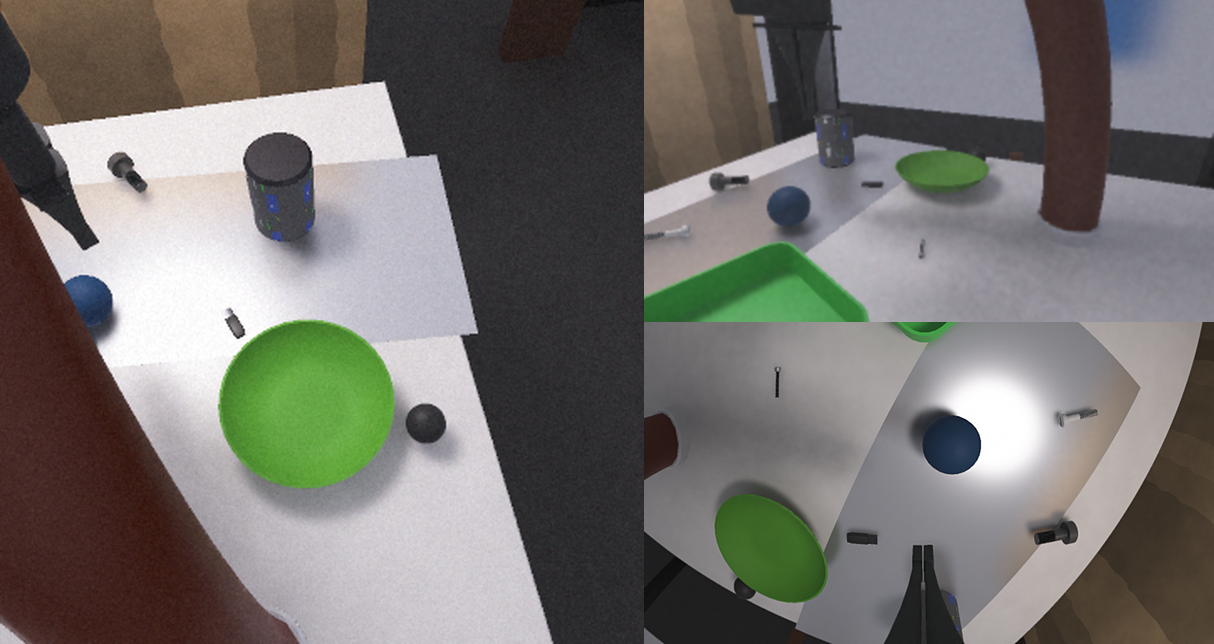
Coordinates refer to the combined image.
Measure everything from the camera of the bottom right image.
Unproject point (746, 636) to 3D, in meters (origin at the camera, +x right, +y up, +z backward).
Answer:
(-1.655, -1.404, -1.703)

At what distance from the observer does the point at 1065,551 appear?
34.3 centimetres

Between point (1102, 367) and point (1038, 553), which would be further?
point (1038, 553)

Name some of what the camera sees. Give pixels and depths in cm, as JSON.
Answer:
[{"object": "ball", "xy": [952, 444], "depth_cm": 22.1}, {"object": "bolt", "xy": [1063, 534], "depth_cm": 30.3}, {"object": "bowl", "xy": [770, 548], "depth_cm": 31.7}, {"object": "plug", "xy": [861, 538], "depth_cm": 30.8}]

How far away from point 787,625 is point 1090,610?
1.998m

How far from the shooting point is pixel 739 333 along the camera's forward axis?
214mm

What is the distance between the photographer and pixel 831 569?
1.104 feet

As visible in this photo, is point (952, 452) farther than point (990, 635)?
No

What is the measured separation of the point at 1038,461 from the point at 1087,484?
0.278 ft

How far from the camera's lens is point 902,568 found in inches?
13.28

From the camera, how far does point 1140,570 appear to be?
1.266ft

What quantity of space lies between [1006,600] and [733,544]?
42.0cm

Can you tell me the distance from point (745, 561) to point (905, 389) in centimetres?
33.1

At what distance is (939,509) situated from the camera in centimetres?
30.6

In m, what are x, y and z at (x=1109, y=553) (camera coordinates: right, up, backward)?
(0.407, -0.160, -0.483)

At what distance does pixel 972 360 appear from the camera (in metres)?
0.245

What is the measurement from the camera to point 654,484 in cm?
27.5

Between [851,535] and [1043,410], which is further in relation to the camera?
[851,535]
